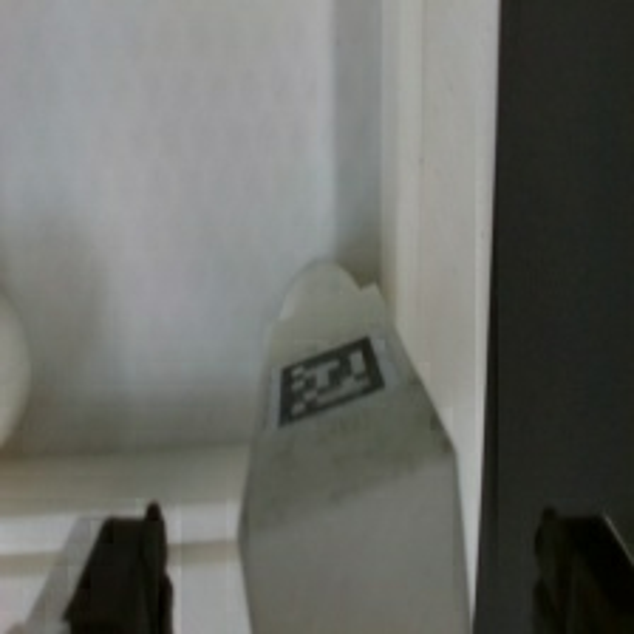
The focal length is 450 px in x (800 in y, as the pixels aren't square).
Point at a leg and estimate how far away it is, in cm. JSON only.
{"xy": [355, 482], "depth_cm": 6.5}
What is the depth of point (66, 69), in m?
0.138
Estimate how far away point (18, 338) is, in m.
0.147
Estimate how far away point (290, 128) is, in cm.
14.4
